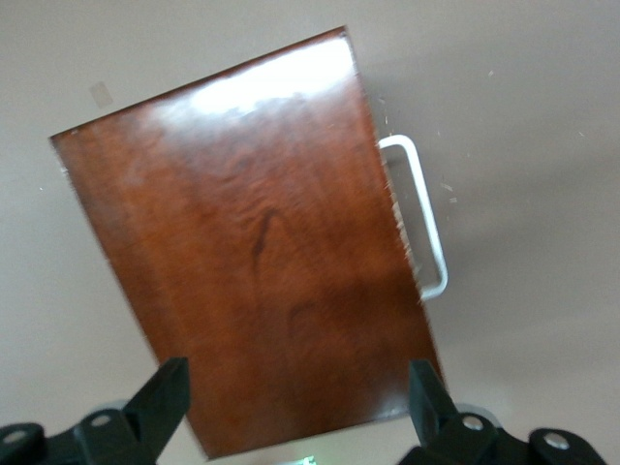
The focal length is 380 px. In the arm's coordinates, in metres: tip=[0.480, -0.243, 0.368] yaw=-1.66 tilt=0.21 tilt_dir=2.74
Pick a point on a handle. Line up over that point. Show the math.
Handle: at (427, 213)
Going straight down, the gripper lands at: (313, 254)
Offset right in the image: about 0.144 m
Offset up in the image: about -0.013 m, after correcting for the viewing angle (in raw pixels, the point is above the landing spot)
Image right, in the arm's axes = (cos(yaw), sin(yaw)) = (cos(-1.66), sin(-1.66)) = (-0.089, -0.996)
Image up, in the arm's axes = (-sin(yaw), cos(yaw)) = (0.996, -0.089)
Move = offset right * image right + offset up * image up = 0.144 * (-0.089, -0.996) + (-0.013) * (0.996, -0.089) = (-0.026, -0.142) m
New position = tip + move = (0.480, -0.243) + (-0.026, -0.142) = (0.454, -0.385) m
Distance to move = sqrt((-0.026)^2 + (-0.142)^2) = 0.144 m
Lined up already (within 0.02 m)? 0.144 >= 0.02, so no
